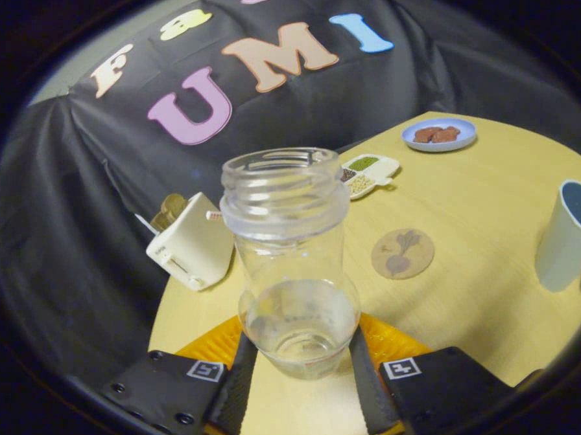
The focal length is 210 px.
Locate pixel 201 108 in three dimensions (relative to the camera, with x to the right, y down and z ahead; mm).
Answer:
(-293, -406, 556)

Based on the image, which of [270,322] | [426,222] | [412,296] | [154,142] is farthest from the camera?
[154,142]

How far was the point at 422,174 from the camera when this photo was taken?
0.350 meters

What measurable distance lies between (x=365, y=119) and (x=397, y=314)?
701 mm

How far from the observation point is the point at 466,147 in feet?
1.123

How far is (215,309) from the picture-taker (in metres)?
0.333

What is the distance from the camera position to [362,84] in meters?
0.573

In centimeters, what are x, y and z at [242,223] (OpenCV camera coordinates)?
(-1.6, 0.2, 7.0)

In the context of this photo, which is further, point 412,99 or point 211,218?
point 412,99

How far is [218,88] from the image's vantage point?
0.532 metres

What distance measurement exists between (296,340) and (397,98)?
878 mm

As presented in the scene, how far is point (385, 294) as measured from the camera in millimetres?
217

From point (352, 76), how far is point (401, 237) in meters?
0.669

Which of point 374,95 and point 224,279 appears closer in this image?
point 224,279

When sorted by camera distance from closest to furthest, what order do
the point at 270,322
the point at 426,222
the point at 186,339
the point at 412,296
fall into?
the point at 270,322, the point at 412,296, the point at 426,222, the point at 186,339

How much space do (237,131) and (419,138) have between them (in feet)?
1.736

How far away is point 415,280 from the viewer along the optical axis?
0.208 m

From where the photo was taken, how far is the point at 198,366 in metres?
0.060

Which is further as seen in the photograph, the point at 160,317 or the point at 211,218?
the point at 160,317

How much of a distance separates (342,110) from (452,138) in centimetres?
38.3

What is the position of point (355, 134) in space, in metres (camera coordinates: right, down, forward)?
(0.216, -0.335, 0.660)

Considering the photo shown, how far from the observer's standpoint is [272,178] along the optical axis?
0.063 m

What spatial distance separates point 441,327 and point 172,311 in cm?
51.2
